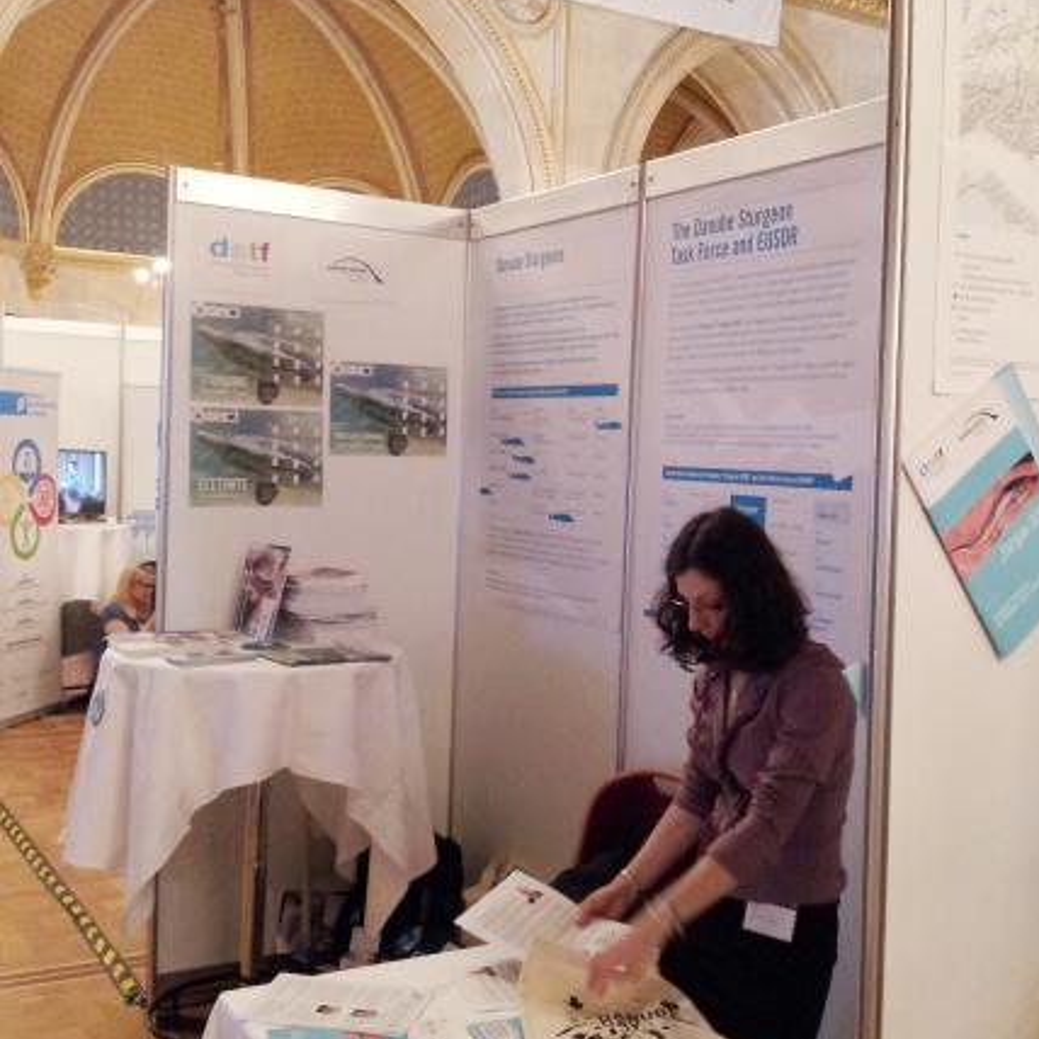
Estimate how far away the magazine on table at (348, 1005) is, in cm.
209.2
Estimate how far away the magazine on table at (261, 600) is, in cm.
425.8
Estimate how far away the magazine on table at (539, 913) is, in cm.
241.4
